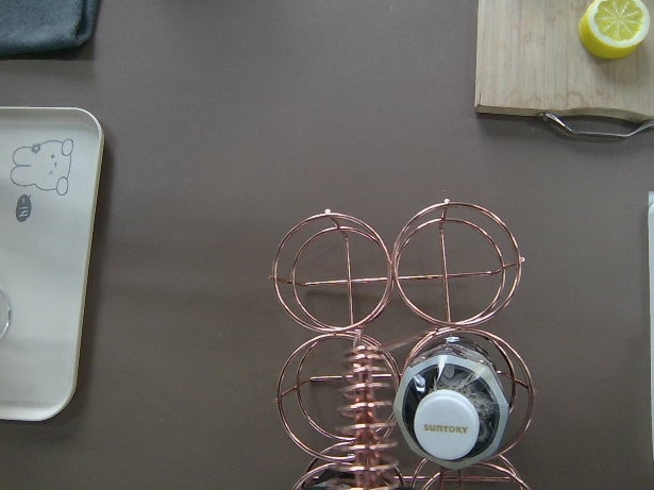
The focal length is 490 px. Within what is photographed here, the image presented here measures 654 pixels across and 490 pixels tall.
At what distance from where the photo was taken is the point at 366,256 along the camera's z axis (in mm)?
476

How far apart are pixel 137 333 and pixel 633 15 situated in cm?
56.4

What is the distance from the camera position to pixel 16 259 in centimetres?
48.8

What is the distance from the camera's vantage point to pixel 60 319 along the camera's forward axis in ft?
1.560

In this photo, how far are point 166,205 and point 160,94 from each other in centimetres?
12.0

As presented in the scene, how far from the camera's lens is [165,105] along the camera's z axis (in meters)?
0.512

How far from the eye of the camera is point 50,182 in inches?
19.70

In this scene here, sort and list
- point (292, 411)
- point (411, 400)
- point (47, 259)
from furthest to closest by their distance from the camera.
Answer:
point (47, 259) > point (292, 411) > point (411, 400)

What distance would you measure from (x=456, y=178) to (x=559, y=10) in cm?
20.3

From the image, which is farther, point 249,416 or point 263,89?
point 263,89

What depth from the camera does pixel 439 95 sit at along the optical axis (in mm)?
501

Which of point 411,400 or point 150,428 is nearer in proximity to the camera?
point 411,400

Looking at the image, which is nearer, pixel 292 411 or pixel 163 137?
pixel 292 411

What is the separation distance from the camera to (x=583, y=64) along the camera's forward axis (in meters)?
0.489

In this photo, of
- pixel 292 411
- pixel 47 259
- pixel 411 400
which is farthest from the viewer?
pixel 47 259

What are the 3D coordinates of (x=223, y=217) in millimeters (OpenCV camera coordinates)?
(-102, -27, 489)

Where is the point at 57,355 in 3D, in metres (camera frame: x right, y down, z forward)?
(-0.257, 0.106, 0.470)

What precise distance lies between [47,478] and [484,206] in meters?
0.484

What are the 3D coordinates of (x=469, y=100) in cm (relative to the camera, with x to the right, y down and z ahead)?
(14.3, -14.5, 49.9)

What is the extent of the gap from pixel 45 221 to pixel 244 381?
256 millimetres

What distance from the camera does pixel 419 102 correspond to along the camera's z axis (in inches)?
19.72

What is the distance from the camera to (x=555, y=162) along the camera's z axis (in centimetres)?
48.5

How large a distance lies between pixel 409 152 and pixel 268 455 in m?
0.318
